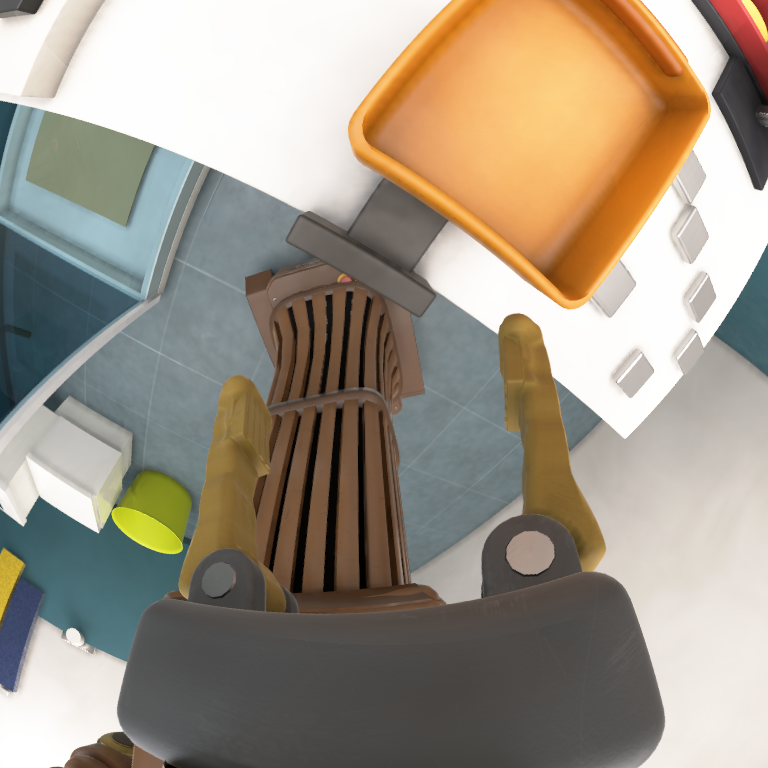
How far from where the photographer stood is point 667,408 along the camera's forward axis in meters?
1.139

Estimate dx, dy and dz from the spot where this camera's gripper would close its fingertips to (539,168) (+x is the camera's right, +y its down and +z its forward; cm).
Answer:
(6.5, -8.0, -3.3)

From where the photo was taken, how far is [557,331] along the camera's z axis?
0.688ft

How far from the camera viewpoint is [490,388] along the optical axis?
1.303 m

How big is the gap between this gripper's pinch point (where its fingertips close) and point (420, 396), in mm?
1176

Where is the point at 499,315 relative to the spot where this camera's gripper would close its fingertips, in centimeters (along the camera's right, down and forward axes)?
(7.8, -3.9, 6.6)

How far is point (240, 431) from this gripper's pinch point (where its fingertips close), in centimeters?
5.9

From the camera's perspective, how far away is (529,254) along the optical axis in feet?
0.402

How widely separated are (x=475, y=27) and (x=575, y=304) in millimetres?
115

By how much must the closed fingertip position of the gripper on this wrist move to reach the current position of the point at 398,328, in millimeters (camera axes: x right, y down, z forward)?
(47, -162, 857)

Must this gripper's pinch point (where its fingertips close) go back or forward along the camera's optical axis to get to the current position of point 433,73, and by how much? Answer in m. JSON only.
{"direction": "back", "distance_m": 0.054}

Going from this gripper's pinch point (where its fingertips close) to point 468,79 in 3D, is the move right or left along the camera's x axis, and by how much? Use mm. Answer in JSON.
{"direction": "right", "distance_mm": 34}

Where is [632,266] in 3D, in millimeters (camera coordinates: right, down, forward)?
(179, -85, 182)

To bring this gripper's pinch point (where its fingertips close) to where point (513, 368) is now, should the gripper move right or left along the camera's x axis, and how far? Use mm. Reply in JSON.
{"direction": "right", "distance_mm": 44}

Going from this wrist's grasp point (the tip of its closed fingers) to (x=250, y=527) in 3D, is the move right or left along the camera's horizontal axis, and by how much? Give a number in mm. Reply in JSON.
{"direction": "left", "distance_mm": 36}

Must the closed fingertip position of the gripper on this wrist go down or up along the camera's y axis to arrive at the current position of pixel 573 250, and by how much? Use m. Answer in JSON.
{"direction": "up", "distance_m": 0.050}

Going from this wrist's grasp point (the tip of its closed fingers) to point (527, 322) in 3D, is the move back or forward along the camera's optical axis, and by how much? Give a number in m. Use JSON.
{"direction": "back", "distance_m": 0.024}

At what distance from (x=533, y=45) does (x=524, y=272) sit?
10.0 cm

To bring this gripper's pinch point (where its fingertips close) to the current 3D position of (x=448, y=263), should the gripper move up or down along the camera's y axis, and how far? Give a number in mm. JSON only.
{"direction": "up", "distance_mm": 65}

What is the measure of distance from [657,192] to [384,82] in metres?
0.103
